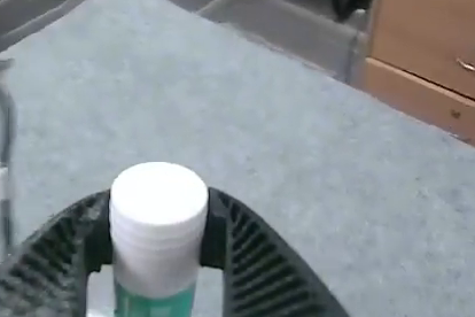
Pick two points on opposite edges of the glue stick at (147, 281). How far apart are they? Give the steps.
Actual size ≈ 1.9 cm
Edges: (114, 280), (193, 283)
Size in the image = sqrt((193 - 114)^2 + (283 - 280)^2) = 79 px
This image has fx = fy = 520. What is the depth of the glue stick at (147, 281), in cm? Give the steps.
Distance from the camera = focal length * actual size / size in the image = 520 * 1.9 / 79 = 12.5 cm
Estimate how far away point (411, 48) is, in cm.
114.3
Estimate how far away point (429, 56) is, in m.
1.120
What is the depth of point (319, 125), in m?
0.505
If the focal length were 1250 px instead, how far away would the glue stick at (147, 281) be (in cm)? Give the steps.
Distance from the camera = focal length * actual size / size in the image = 1250 * 1.9 / 79 = 30.1 cm
